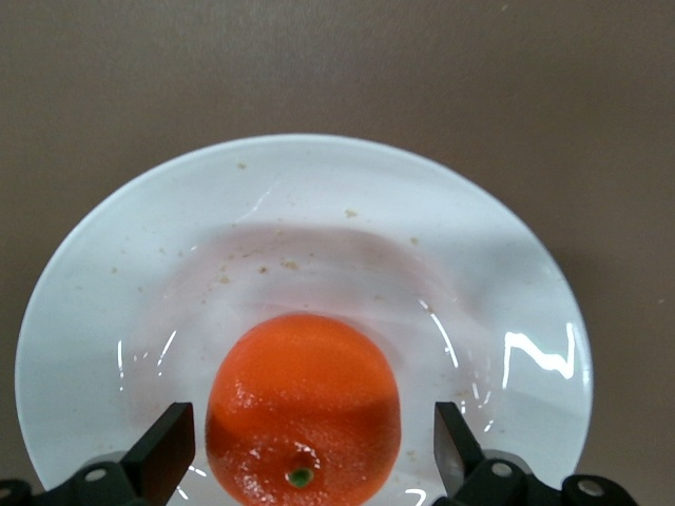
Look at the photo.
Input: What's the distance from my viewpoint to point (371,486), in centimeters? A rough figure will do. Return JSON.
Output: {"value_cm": 14}
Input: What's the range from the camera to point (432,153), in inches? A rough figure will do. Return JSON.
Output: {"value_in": 6}
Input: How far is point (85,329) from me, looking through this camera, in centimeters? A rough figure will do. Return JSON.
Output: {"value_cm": 17}
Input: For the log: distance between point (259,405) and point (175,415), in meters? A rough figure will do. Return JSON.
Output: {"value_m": 0.03}
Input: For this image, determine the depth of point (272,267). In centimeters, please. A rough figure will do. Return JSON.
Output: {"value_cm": 17}
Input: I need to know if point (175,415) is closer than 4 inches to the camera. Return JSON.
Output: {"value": false}
